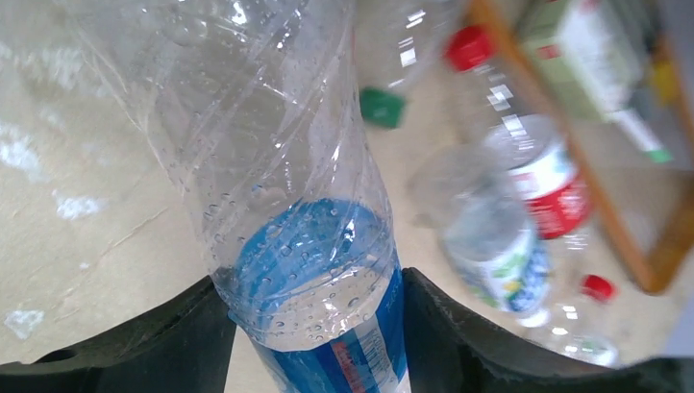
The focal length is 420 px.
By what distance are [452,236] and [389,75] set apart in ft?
0.47

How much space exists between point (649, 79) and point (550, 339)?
288 millimetres

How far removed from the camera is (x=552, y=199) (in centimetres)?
33.5

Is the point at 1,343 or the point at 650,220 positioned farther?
the point at 650,220

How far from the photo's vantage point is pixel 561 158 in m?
0.32

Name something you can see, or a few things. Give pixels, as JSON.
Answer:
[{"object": "clear blue-labelled bottle", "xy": [292, 214]}]

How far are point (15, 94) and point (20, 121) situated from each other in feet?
0.04

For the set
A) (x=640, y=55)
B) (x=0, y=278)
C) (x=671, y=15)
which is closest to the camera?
(x=0, y=278)

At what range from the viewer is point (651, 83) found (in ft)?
1.32

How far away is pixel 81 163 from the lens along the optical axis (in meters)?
0.22

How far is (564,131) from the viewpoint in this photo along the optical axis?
39.5 cm

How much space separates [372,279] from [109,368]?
0.07 metres

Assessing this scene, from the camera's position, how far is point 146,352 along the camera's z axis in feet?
0.24

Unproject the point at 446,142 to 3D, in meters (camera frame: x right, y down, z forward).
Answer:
(0.082, -0.044, 0.345)

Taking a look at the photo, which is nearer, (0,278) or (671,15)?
(0,278)

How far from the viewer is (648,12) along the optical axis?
1.223 ft

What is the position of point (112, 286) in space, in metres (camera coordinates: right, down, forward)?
(-0.139, 0.053, 0.240)

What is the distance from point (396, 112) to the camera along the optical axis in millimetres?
263
